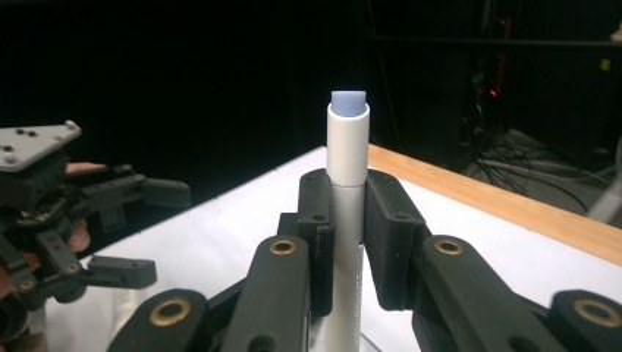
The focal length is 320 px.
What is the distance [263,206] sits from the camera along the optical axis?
0.51 metres

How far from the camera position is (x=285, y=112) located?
3.807ft

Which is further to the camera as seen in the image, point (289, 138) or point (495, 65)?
point (495, 65)

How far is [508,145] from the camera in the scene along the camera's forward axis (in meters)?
1.98

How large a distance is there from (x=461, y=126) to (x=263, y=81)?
1052 millimetres

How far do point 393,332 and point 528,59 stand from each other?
6.202ft

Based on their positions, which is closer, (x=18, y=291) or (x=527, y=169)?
(x=18, y=291)

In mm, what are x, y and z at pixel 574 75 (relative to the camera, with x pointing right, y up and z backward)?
(1236, 471, -1486)

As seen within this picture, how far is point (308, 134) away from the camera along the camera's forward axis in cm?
127.0

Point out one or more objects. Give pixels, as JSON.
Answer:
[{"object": "white marker", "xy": [346, 191]}]

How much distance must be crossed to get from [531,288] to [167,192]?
1.235 feet

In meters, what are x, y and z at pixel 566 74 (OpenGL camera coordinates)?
(1.222, 0.487, -1.512)

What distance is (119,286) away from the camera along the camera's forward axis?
8.27 inches

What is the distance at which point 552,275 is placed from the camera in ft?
1.11

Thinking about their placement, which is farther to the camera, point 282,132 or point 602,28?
point 602,28

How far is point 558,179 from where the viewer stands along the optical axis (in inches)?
66.85

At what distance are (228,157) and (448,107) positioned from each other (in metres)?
1.11

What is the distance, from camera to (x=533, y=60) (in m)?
1.65
